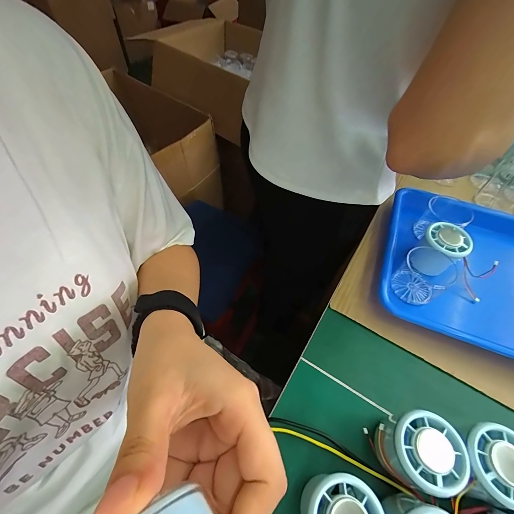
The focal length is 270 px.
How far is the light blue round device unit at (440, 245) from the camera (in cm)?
37.6
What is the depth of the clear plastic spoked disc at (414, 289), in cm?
37.2
